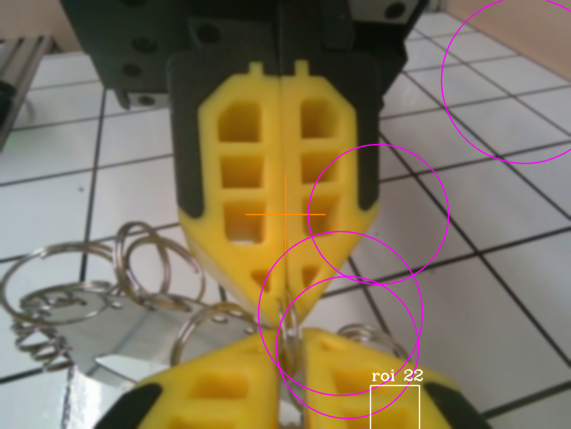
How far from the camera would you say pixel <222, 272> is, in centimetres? about 8.6 cm
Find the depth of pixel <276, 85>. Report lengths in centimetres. about 8.6 cm
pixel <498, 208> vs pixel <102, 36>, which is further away pixel <498, 208>
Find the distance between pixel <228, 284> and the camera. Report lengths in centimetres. about 9.1 cm
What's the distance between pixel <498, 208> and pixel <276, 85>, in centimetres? about 29.6 cm
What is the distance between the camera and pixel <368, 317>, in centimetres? about 24.2 cm
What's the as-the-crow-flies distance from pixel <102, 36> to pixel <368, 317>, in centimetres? about 21.6 cm
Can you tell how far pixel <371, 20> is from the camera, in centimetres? about 11.2 cm
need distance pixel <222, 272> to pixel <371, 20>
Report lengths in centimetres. about 9.1 cm
